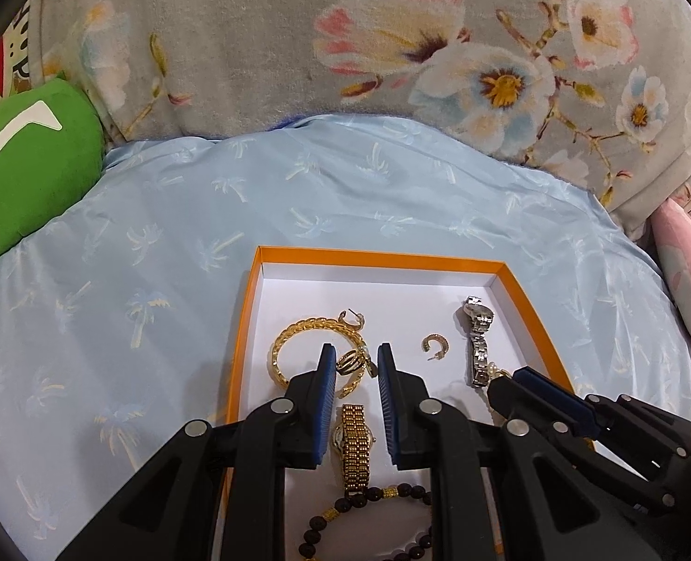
What's the as-the-crow-flies distance from pixel (544, 169) to pixel (289, 344)?
(1) 9.2 inches
(2) 20.2 inches
Answer: 2
Not the pixel distance, the real one: how far is pixel (512, 369) from pixel (327, 481)?
(1) 6.0 inches
(2) 10.0 inches
Answer: 1
depth from camera for pixel (512, 369)
(1) 26.3 inches
(2) 7.2 inches
(3) 17.1 inches
(4) 11.1 inches
Answer: 2
From where this photo was taken, how far away is pixel (289, 344)?
(1) 3.9 inches
(2) 12.9 inches
(3) 7.0 inches
(4) 2.1 inches
Answer: 3
Please determine how far apart pixel (526, 279) and pixel (549, 238) are.
(1) 2.5 inches
(2) 4.0 inches
Answer: 2
